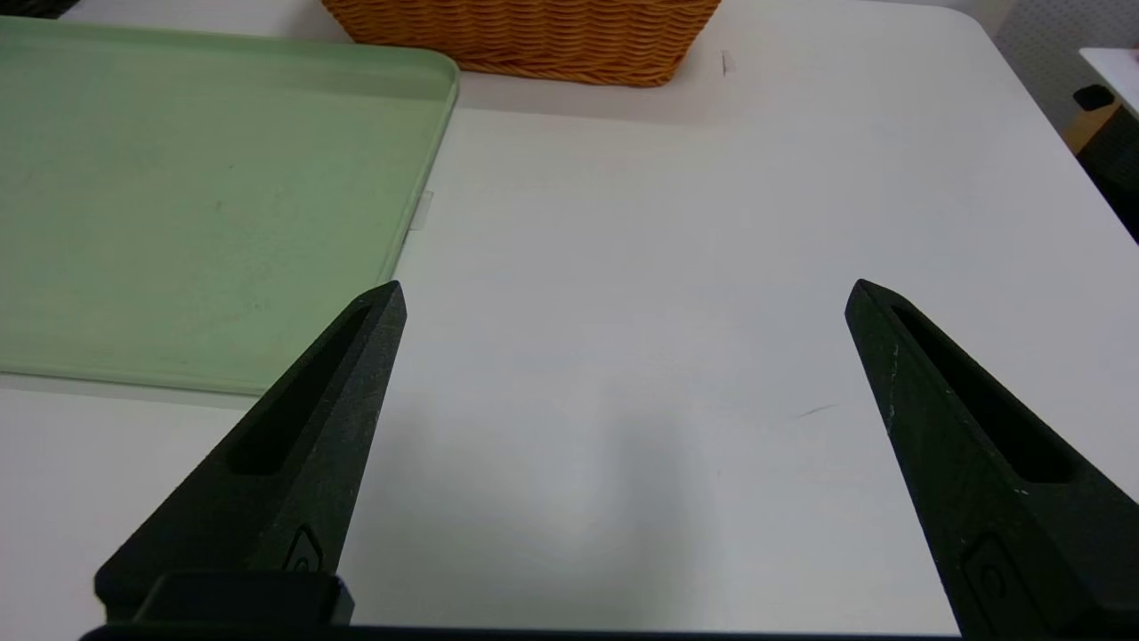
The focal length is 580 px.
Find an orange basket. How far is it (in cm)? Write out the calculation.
Position in the image: (583, 41)
Endpoints: (366, 43), (690, 43)
Size in pixels = 690 - 366 = 324 px
True size ≈ 21.9 cm
Depth = focal length × true size / size in pixels = 580 × 21.9 / 324 = 39.2 cm
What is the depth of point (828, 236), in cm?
31.9
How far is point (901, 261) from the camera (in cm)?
31.0
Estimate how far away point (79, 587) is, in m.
0.193
